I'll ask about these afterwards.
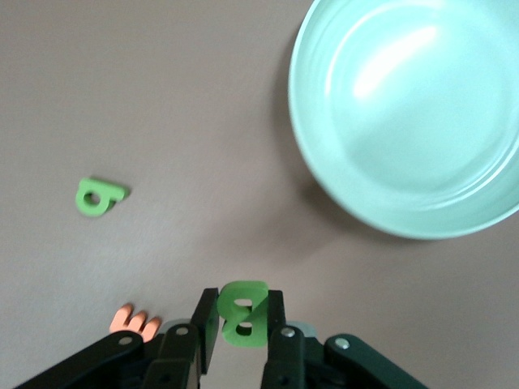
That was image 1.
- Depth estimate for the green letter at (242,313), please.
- Looks like 15.3 cm.
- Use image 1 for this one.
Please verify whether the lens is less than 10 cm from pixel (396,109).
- No
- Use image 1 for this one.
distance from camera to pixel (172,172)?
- 22.6 cm.
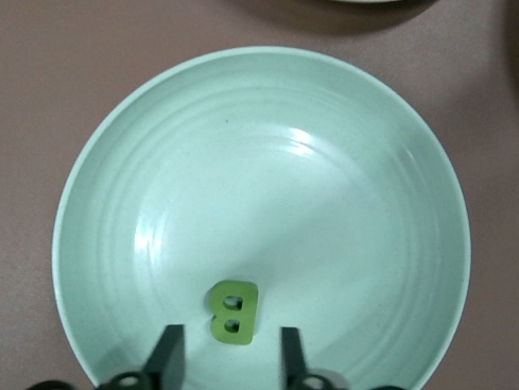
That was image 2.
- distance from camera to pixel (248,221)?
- It's about 21.4 cm away.
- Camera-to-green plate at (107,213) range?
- It's roughly 20.0 cm from the lens.
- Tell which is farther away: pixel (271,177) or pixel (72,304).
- Pixel (271,177) is further.
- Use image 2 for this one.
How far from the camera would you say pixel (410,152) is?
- It's 20.6 cm away.
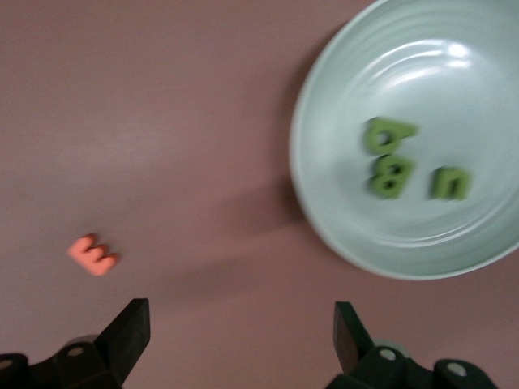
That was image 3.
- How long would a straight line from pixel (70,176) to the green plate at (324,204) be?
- It's about 19.4 cm.
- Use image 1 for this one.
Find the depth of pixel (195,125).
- The depth is 22.4 cm.
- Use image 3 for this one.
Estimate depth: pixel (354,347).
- It's roughly 11.6 cm from the lens.
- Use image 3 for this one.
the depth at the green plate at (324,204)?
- I'd say 23.0 cm.
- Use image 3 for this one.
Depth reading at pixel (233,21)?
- Somewhere near 21.2 cm.
